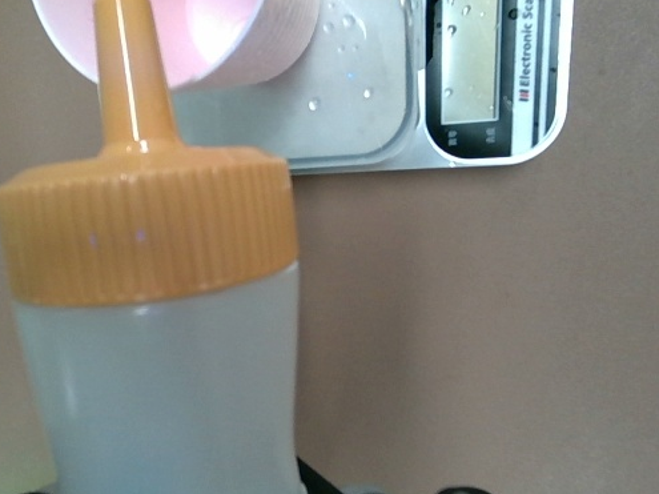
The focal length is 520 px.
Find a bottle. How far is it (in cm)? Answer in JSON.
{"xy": [152, 250], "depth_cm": 7.4}
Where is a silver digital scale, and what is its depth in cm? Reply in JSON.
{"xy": [436, 61], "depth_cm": 20.4}
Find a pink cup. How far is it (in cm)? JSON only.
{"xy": [234, 5], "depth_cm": 21.0}
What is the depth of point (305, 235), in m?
0.261
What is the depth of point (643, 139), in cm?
20.3
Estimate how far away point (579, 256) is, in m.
0.221
